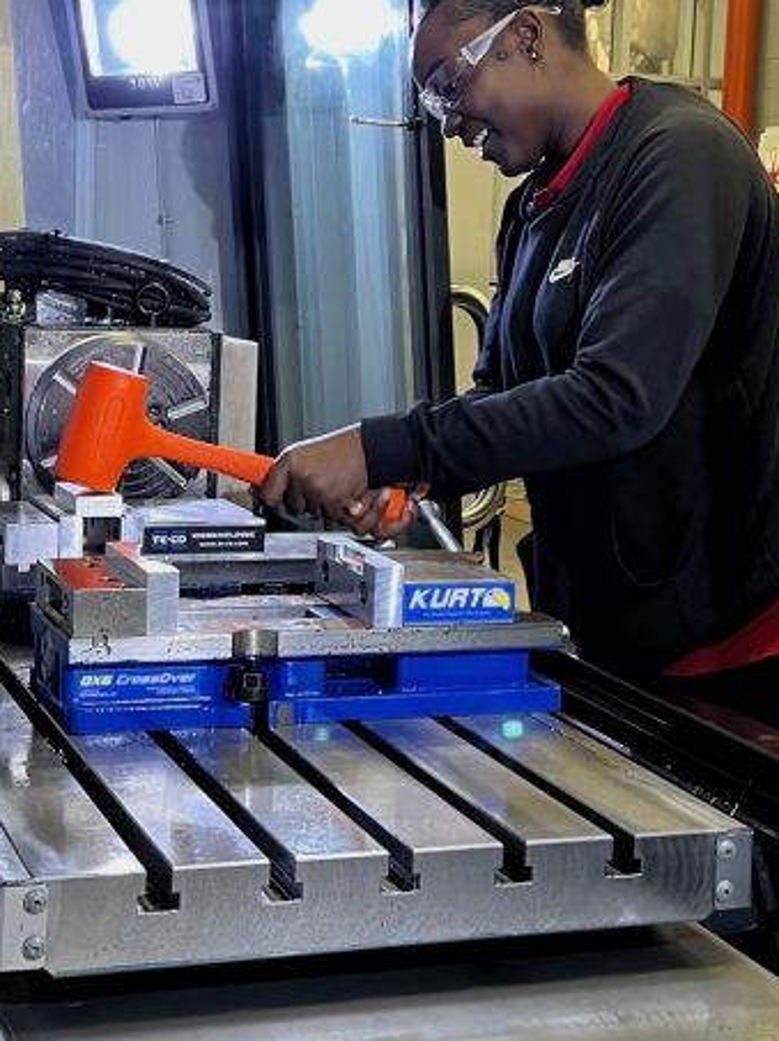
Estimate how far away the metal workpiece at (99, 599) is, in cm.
134.3
